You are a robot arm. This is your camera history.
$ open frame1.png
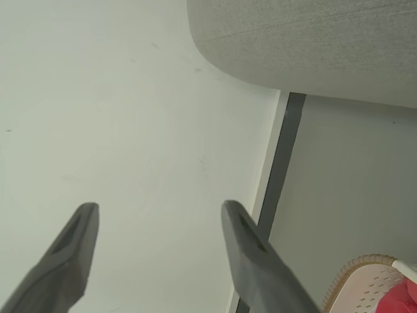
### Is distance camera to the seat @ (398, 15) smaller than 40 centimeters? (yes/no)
Yes.

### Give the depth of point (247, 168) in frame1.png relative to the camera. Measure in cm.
73.4

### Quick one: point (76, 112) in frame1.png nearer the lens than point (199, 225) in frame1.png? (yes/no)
Yes.

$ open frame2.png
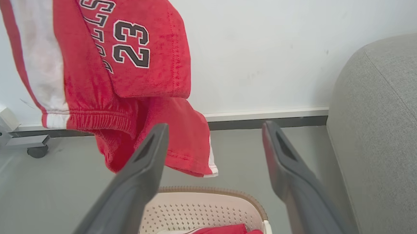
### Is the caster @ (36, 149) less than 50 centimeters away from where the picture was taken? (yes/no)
No.

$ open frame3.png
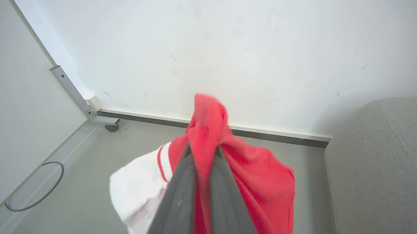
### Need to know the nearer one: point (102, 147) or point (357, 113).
point (357, 113)

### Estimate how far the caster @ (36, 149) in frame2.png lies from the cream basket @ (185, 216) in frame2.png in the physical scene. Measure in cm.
69.5

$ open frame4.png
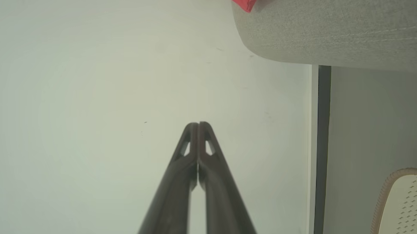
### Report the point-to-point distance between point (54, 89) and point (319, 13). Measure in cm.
64.8

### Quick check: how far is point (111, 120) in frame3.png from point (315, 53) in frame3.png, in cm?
94.7

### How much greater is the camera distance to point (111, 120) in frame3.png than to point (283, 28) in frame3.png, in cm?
43.8

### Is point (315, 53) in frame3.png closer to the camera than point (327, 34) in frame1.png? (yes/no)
No.

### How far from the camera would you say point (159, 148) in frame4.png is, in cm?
66.4

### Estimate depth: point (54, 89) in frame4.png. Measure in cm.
57.3

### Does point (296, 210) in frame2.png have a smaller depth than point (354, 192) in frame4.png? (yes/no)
Yes.

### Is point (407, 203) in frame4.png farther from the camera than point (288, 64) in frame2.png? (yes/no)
No.

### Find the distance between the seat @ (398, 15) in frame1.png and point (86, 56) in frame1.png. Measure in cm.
49.6

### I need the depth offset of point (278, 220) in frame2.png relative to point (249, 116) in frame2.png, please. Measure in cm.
-22.0

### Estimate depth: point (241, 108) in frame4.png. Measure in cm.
67.2

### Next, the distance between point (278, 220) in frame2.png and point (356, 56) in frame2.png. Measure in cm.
40.8

